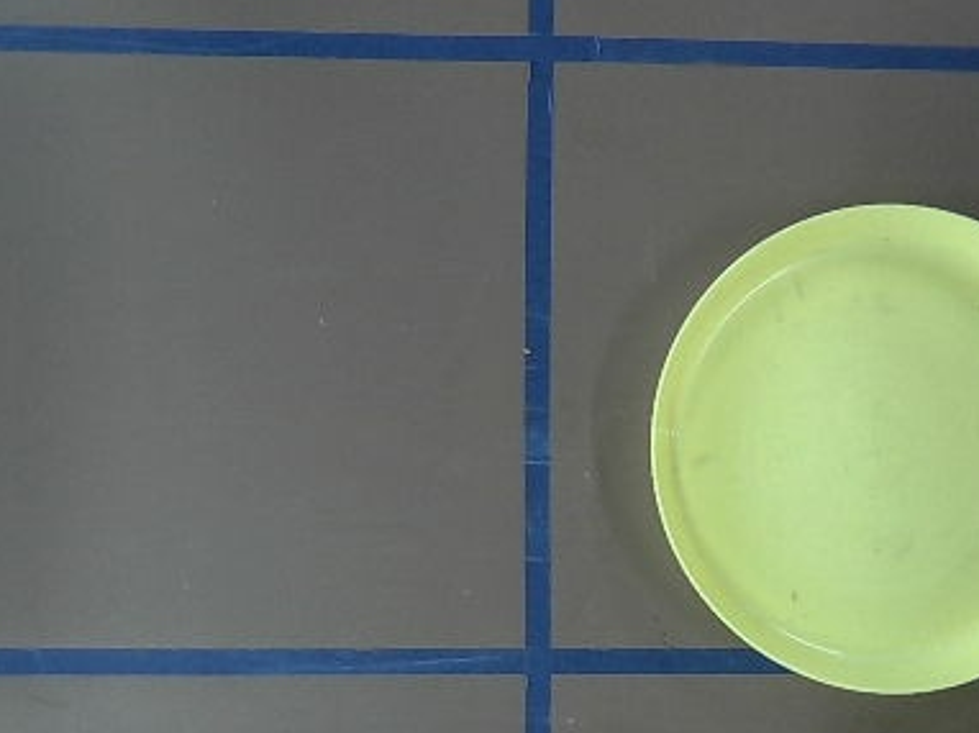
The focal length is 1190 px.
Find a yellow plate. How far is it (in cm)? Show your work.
Position in the image: (893, 413)
Edge pixels: (890, 206), (890, 690)
Span in the image = 690 - 206 = 484 px
Physical span ≈ 18.4 cm
Depth = focal length * physical span / span in the image = 1190 * 18.4 / 484 = 45.2 cm
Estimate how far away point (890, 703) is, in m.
0.462
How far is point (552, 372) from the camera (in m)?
0.457
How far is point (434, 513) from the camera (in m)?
0.454
